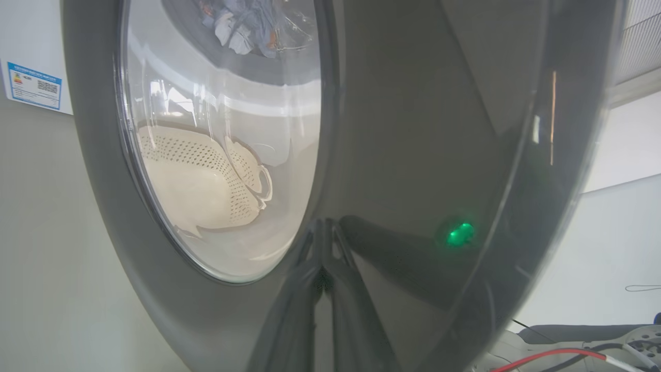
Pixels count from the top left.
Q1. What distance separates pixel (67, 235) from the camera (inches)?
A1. About 17.4 inches.

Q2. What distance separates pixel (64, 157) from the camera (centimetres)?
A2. About 47.6 centimetres.

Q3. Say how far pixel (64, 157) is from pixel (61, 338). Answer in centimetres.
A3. About 33.2 centimetres.

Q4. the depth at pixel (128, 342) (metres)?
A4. About 0.440 metres.

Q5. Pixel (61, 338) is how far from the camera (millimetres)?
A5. About 384 millimetres.

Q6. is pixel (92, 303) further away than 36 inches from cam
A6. No.

